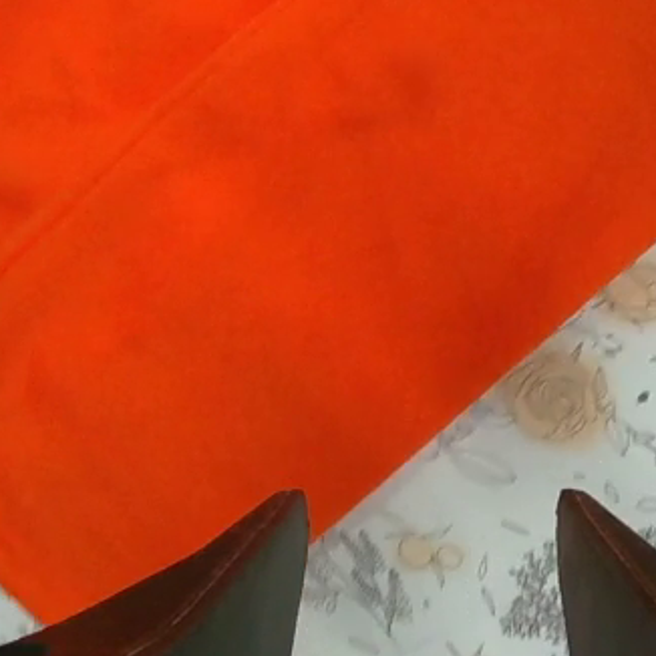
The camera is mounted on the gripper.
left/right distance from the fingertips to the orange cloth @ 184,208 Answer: left 7.2 cm
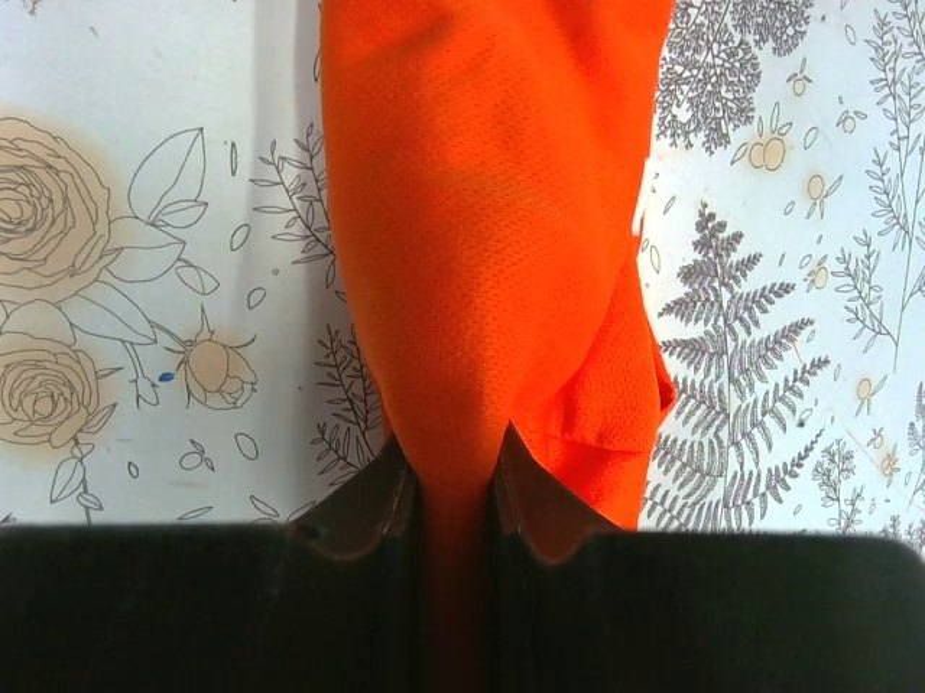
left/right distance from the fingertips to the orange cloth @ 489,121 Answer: right 0.6 cm
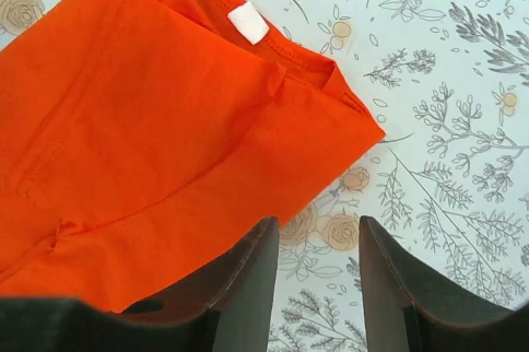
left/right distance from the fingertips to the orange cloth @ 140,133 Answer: left 11.5 cm
